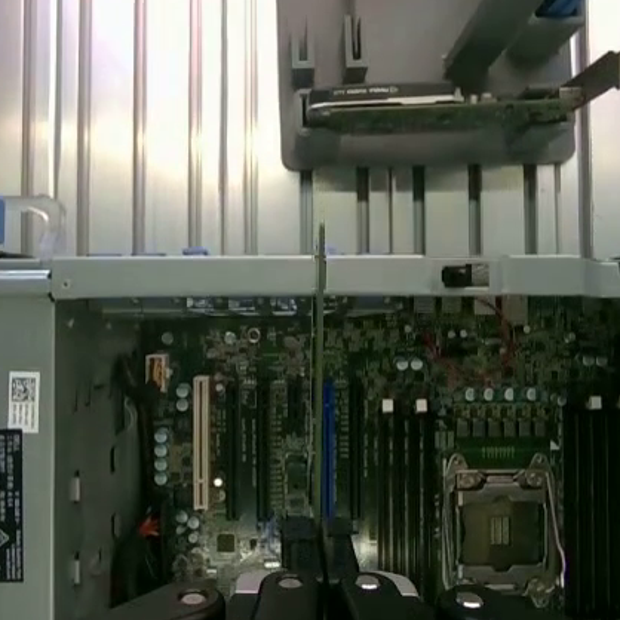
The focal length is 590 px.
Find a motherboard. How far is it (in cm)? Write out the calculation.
Location: (438, 451)
Edge pixels: (153, 451), (568, 451)
Span in the image = 568 - 153 = 415 px
Physical span ~ 27.8 cm
Depth = focal length * physical span / span in the image = 590 * 27.8 / 415 = 39.5 cm
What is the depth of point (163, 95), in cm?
41.5
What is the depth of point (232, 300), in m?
0.272
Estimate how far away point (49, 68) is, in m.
0.415
